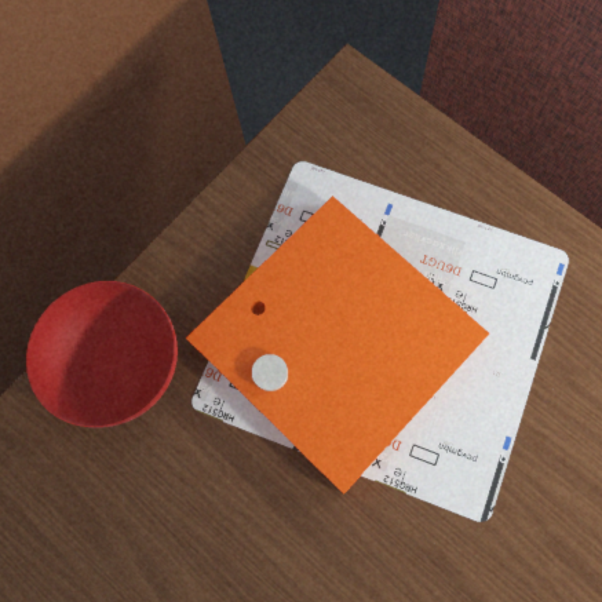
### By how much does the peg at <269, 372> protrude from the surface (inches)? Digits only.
0.4

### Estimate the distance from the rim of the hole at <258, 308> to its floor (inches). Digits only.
0.8

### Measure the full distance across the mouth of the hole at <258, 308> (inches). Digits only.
0.6

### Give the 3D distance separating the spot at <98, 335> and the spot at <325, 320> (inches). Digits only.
9.4

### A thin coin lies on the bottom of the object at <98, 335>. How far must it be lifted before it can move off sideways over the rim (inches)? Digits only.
2.4

